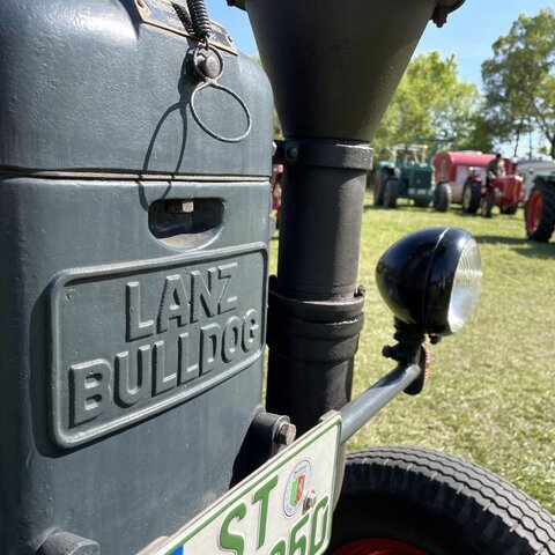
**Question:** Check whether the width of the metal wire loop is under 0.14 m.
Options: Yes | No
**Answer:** Yes

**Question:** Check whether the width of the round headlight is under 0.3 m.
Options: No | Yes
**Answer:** Yes

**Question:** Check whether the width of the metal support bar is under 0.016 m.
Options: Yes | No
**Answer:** No

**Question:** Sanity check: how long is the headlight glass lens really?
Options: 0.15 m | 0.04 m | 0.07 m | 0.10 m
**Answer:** 0.15 m

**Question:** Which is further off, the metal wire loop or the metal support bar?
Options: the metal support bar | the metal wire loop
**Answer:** the metal support bar

